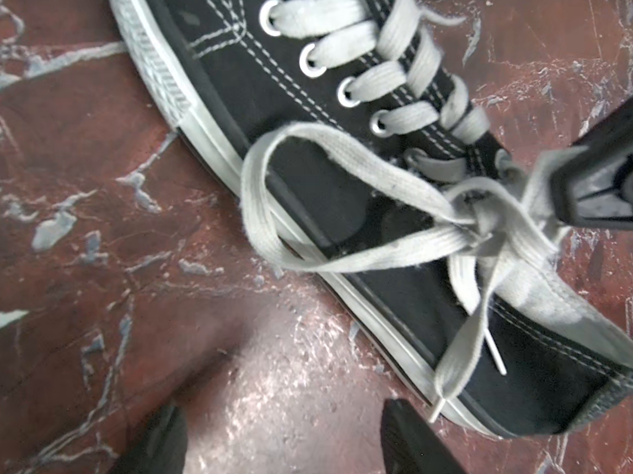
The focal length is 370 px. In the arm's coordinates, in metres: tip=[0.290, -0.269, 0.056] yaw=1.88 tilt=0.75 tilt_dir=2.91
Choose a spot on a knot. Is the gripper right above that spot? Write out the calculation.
Knot: at (482, 219)
Where the gripper would land: (233, 374)
Error right in the picture ≈ 0.060 m
Error up in the picture ≈ 0.048 m
Picture right, in the arm's axes = (cos(yaw), sin(yaw)) = (cos(1.88), sin(1.88)) = (-0.304, 0.953)
Picture up, in the arm's axes = (-sin(yaw), cos(yaw)) = (-0.953, -0.304)
Move = error right * picture right + error up * picture up = 0.060 * (-0.304, 0.953) + 0.048 * (-0.953, -0.304) = (-0.064, 0.043) m
Target = tip + move = (0.290, -0.269) + (-0.064, 0.043) = (0.226, -0.226) m
Distance to move = sqrt((-0.064)^2 + 0.043^2) = 0.077 m
Lined up (within 0.02 m)? 0.077 >= 0.02, so no
